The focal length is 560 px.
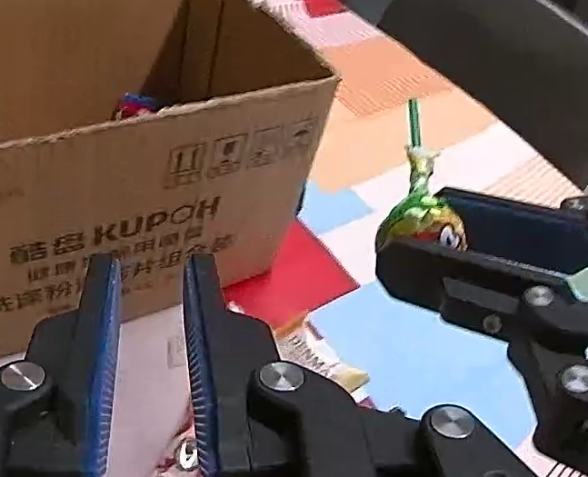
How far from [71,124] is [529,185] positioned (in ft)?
1.382

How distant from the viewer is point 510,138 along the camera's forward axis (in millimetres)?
567

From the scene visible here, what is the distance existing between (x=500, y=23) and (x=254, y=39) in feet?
1.668

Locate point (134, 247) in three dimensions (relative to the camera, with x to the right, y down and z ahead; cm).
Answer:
(-7.5, 0.5, 25.9)

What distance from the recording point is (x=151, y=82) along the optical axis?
0.369 meters

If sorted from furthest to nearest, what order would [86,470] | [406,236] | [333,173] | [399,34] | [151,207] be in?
[399,34]
[333,173]
[151,207]
[406,236]
[86,470]

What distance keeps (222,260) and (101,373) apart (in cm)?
23.2

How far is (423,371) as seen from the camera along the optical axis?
1.138 ft

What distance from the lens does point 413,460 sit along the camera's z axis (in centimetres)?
7.7

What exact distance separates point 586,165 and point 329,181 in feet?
1.243

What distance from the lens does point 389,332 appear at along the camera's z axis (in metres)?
0.360

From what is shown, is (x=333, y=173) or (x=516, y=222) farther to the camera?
(x=333, y=173)

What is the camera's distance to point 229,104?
0.733 ft

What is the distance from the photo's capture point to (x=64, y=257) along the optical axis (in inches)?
9.25

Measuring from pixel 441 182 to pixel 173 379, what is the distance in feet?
0.976

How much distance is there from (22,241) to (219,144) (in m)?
0.094

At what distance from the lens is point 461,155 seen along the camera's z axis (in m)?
0.523

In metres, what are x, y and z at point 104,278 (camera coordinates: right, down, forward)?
(-0.038, 0.009, 0.109)

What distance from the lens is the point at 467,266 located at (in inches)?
5.41

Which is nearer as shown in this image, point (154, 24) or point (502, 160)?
point (154, 24)

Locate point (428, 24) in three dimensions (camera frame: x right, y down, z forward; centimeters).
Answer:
(20.1, -28.8, 73.4)

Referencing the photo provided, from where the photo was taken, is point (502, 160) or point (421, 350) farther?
point (502, 160)

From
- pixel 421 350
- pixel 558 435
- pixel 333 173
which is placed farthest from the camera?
pixel 333 173
